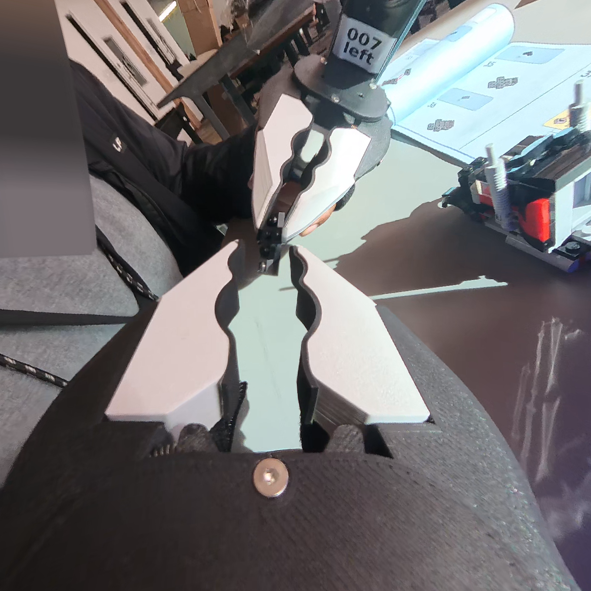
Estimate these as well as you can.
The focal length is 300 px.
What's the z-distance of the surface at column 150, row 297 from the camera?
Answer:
Approx. 27.7 centimetres.
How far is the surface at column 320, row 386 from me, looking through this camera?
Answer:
Approx. 7.3 centimetres.
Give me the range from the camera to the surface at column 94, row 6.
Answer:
Approx. 395.9 centimetres.
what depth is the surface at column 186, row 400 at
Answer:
Approx. 6.6 centimetres.
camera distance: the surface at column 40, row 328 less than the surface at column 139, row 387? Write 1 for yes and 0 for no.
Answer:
0
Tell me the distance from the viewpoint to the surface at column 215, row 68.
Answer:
Approx. 152.7 centimetres.
